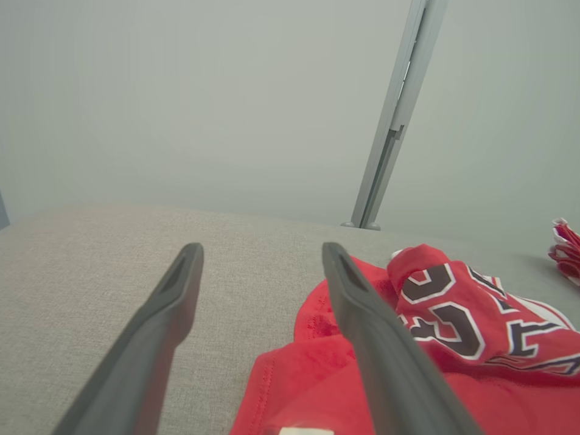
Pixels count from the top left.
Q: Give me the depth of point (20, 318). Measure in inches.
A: 8.9 in
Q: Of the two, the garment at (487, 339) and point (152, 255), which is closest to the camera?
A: the garment at (487, 339)
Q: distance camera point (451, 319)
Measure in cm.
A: 21.6 cm
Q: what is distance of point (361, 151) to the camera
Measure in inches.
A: 29.5 in
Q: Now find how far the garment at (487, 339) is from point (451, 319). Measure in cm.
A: 2.3 cm
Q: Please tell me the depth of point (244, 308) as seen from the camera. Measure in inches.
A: 10.8 in
